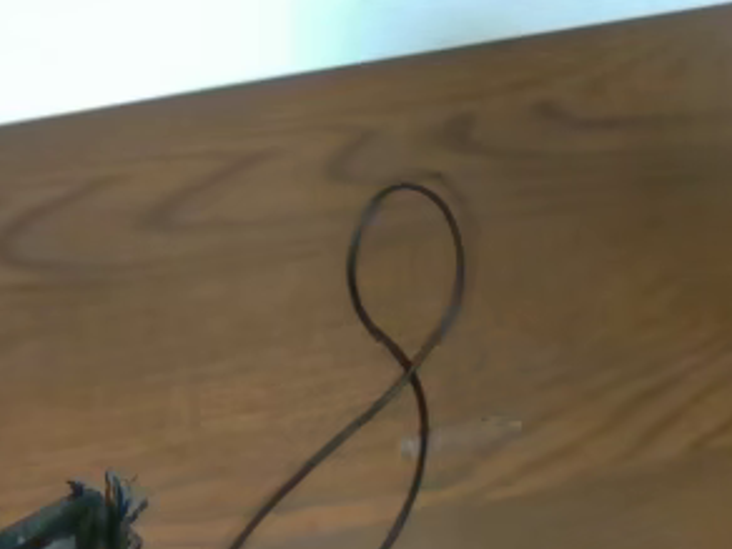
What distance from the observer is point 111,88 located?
648 mm

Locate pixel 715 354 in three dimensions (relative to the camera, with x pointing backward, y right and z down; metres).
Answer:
(-0.525, 0.239, 0.055)

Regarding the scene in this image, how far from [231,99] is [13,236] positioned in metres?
0.18

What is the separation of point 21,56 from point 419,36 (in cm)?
27.9

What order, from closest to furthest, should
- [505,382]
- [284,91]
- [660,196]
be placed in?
[505,382], [660,196], [284,91]

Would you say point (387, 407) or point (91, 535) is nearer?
point (91, 535)

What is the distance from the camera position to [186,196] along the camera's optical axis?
2.064ft

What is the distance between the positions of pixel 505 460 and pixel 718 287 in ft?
0.64

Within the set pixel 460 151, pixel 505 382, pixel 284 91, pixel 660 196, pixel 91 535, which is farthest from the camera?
pixel 284 91

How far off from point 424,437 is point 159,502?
171mm

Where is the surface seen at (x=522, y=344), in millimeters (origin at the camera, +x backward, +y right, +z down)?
(-549, 108, 48)

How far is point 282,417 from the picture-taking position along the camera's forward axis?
55.4 cm

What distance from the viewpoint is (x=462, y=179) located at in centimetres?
60.5

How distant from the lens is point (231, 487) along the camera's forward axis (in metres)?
0.54

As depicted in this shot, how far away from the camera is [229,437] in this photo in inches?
21.83

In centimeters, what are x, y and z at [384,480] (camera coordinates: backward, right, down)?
(-52.8, 1.4, 13.2)

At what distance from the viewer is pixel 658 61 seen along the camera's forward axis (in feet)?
2.04

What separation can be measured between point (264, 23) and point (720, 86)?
1.152 ft

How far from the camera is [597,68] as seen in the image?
0.63 metres

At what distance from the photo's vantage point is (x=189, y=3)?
57.8 centimetres

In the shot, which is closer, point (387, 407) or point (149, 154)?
point (387, 407)

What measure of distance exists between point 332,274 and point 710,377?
0.27 metres

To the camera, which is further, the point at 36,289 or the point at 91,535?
the point at 36,289
